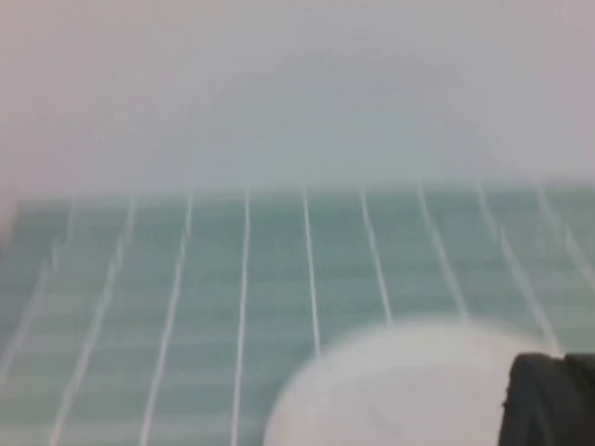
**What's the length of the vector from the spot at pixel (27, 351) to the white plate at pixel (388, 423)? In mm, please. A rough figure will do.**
236 mm

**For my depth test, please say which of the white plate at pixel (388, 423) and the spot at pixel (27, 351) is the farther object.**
the spot at pixel (27, 351)

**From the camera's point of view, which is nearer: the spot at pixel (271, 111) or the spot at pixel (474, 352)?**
the spot at pixel (474, 352)

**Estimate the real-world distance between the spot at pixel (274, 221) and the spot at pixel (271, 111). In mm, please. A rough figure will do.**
91 mm

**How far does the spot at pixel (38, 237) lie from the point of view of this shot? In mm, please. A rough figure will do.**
590 mm

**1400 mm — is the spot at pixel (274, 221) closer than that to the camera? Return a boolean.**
true

